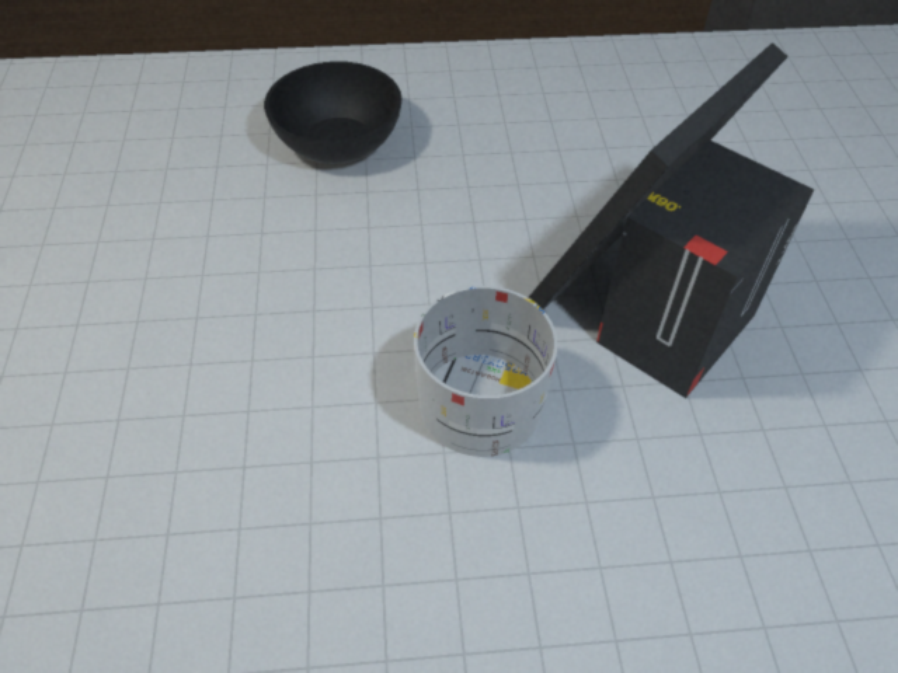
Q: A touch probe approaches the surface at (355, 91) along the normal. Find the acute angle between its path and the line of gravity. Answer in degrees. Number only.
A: 59
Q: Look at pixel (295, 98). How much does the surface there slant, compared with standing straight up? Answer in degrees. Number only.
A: 28
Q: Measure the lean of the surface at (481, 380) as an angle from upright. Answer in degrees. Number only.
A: 90
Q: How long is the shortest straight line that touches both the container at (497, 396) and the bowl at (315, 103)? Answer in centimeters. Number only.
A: 15.4
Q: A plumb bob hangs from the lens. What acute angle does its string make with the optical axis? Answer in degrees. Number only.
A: 39
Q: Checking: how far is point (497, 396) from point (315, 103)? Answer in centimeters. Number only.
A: 29.9
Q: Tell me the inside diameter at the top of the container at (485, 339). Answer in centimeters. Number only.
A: 6.4
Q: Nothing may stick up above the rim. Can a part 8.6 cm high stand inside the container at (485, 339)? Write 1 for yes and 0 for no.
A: 0
